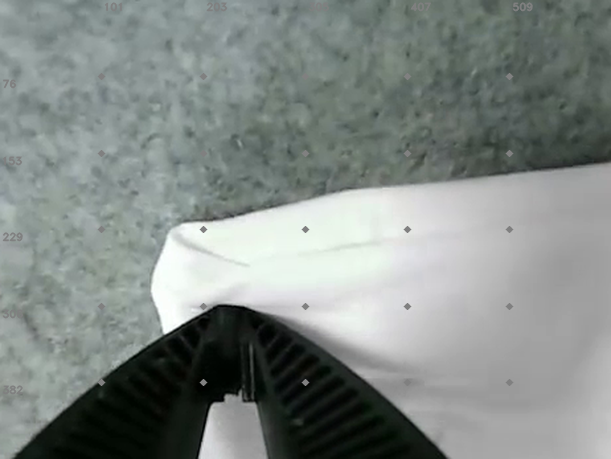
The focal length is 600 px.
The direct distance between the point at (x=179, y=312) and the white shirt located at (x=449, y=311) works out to 0.050 m.
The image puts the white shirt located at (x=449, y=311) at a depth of 0.114 m.
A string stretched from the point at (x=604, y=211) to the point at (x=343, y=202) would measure 0.046 m.
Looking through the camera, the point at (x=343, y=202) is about 0.107 m away.
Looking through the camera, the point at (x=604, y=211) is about 0.110 m away.
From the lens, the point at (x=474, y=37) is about 0.098 m away.
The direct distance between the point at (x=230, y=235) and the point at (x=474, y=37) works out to 0.052 m.
